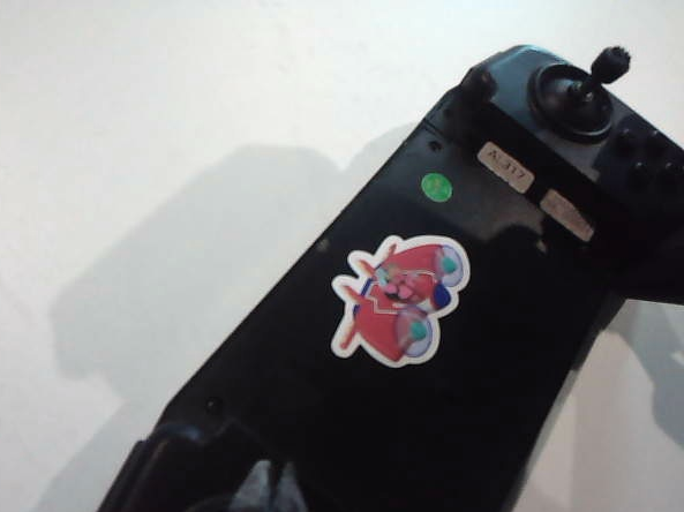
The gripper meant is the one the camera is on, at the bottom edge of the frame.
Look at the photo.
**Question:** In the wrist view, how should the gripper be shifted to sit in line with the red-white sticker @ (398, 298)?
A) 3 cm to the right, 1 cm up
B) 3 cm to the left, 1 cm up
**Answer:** A) 3 cm to the right, 1 cm up

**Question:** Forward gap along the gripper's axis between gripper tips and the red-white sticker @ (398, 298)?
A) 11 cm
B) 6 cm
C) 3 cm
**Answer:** B) 6 cm

